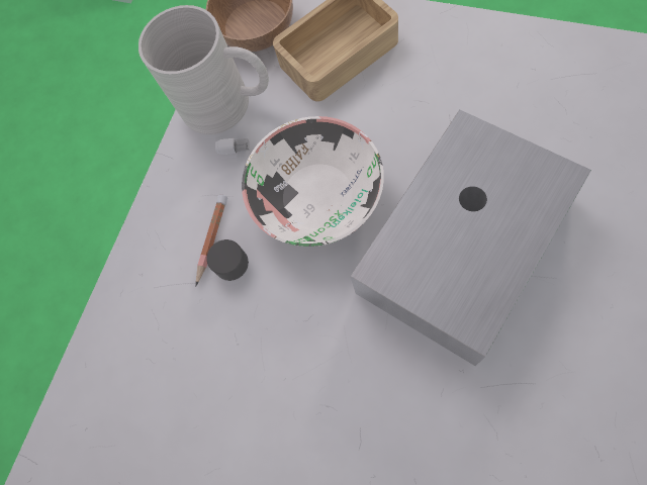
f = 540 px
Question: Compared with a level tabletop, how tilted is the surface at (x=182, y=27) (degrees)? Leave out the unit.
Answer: 90

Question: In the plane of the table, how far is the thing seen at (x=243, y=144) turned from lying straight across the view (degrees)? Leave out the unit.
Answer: 3

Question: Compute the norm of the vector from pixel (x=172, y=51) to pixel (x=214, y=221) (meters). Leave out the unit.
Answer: 0.192

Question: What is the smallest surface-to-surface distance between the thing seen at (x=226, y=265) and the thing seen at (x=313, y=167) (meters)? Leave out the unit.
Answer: 0.031

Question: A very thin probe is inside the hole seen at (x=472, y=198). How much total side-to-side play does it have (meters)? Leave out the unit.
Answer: 0.025

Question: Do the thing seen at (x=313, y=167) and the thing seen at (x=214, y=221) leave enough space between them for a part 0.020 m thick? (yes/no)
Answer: Yes.

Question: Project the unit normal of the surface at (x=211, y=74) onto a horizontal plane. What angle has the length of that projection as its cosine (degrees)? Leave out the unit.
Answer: 0

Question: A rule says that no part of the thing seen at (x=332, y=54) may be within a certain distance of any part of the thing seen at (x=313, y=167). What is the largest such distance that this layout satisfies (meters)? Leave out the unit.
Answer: 0.049

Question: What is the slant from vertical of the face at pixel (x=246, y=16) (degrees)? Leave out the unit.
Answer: 90

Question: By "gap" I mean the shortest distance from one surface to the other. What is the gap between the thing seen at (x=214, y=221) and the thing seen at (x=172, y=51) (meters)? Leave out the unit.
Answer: 0.081

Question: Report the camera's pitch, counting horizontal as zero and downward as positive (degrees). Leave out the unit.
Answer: 69

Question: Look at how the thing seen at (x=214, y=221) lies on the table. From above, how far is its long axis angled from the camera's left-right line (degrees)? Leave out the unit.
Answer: 77

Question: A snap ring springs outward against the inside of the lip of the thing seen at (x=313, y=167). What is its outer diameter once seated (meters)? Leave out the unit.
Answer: 0.136

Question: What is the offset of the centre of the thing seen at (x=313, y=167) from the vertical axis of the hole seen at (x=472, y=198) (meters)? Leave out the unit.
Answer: 0.154

